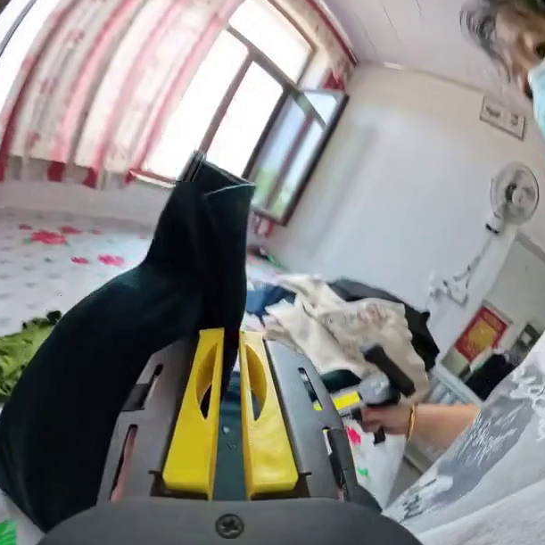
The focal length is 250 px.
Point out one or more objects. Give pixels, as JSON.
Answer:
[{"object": "sleeve", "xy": [162, 316]}]

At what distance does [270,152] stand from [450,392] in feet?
8.783

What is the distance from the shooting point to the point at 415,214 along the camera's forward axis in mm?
1933

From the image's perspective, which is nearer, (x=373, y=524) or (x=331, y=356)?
(x=373, y=524)

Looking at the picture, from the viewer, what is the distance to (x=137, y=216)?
5.232 ft

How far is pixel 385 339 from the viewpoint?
2.824ft

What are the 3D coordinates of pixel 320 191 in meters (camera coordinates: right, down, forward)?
(0.472, -0.794, 2.415)

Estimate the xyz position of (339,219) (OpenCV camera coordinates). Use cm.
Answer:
(61.6, -49.6, 230.3)

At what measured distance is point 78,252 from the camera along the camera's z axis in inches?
35.55

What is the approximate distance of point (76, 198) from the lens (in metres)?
1.230

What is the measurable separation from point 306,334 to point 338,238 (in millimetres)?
1537

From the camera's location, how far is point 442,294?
5.821 feet

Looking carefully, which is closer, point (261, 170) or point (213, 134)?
point (213, 134)

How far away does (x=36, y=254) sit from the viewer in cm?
72.2

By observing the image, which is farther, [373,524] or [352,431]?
[352,431]

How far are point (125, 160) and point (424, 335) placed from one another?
1834 millimetres

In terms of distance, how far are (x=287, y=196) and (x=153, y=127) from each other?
57.21 inches

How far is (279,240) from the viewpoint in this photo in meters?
2.650
